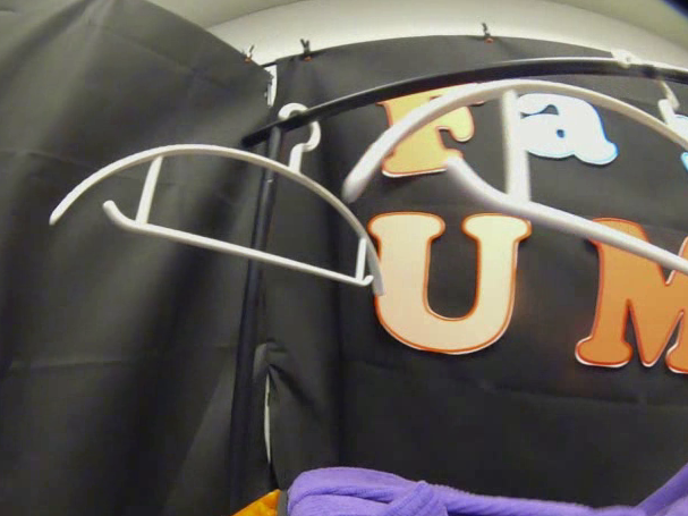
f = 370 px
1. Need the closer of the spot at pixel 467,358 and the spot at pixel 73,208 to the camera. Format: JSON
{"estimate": "spot at pixel 73,208"}
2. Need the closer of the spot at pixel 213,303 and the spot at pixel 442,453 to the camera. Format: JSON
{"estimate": "spot at pixel 442,453"}
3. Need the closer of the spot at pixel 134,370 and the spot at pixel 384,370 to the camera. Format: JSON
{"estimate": "spot at pixel 134,370"}
